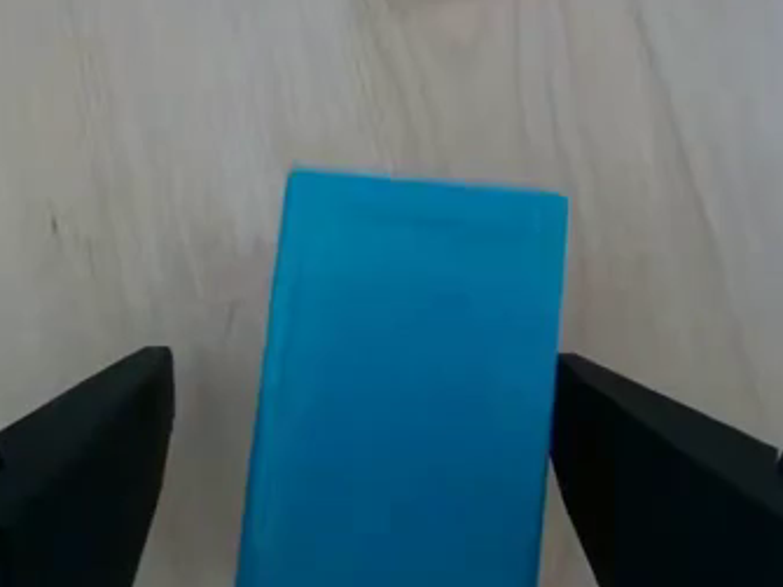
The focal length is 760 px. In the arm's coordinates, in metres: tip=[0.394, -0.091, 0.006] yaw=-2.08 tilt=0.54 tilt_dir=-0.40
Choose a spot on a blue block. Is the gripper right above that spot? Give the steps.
Blue block: at (405, 408)
Where the gripper would land: (355, 382)
Gap right in the picture ≈ 0.005 m
Gap up in the picture ≈ -0.003 m
Picture right, in the arm's axes = (cos(yaw), sin(yaw)) = (cos(-2.08), sin(-2.08)) = (-0.487, -0.873)
Picture up, in the arm's axes = (-sin(yaw), cos(yaw)) = (0.873, -0.487)
Move = gap right * picture right + gap up * picture up = 0.005 * (-0.487, -0.873) + (-0.003) * (0.873, -0.487) = (-0.005, -0.003) m
New position = tip + move = (0.394, -0.091) + (-0.005, -0.003) = (0.389, -0.094) m
Distance to move = sqrt((-0.005)^2 + (-0.003)^2) = 0.006 m
Lined up (within 0.02 m)? 0.006 < 0.02, so yes
